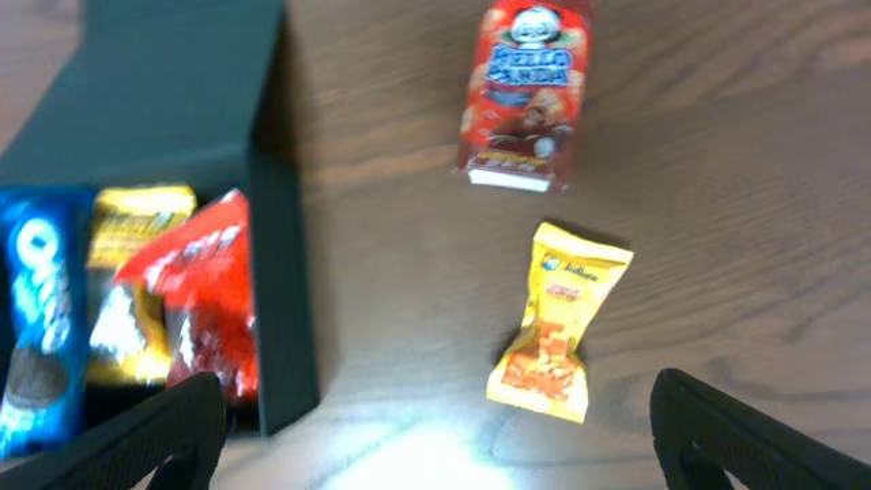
**Question:** So how far away from us is the yellow-orange packet at pixel x=579, y=266 in this picture? In inches, please. Just the number.
**Answer:** 11.7

**Question:** Along the tool's pointing axis, how far past the tip is the blue packet at pixel x=44, y=213? In inches, please. Just the number.
**Answer:** 8.2

**Question:** By how much, and which way, is the yellow-orange packet at pixel x=579, y=266 off to the side of the gripper? In inches, please.
**Answer:** right: 3.9

**Question:** Looking at the gripper, is the blue packet at pixel x=44, y=213 off to its left or its right?
**Answer:** left

